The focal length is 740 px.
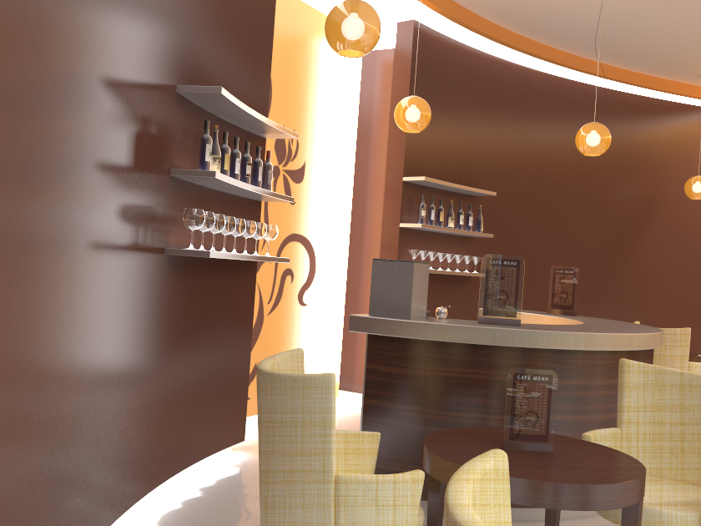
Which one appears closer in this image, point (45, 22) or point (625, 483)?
point (45, 22)

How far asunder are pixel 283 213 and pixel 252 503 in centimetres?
316

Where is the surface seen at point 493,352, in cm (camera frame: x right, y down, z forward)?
(80, 50, 418)

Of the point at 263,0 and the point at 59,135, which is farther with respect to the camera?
the point at 263,0

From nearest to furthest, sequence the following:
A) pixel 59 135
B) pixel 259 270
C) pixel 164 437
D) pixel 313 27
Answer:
1. pixel 59 135
2. pixel 164 437
3. pixel 259 270
4. pixel 313 27

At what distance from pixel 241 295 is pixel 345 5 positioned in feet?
6.92

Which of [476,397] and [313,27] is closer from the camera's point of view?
[476,397]

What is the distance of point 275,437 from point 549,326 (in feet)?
8.01

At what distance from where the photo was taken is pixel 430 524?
10.6 feet

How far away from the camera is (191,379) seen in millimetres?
4419

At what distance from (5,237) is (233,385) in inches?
126

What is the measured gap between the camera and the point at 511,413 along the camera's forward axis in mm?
3041

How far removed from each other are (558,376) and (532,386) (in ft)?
4.22

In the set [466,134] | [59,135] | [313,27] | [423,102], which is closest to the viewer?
[59,135]

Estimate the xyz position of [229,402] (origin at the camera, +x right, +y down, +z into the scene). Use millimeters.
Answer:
(-813, 942, 4976)

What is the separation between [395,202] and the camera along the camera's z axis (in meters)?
7.17

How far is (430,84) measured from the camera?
24.3 ft

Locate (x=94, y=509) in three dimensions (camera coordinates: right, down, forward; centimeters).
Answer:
(-111, 107, 318)

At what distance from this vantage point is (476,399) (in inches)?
164

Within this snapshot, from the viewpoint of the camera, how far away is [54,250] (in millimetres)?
2438

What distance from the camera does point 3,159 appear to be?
186 cm

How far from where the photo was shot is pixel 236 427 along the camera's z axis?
16.7 feet

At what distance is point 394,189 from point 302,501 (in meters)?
4.92
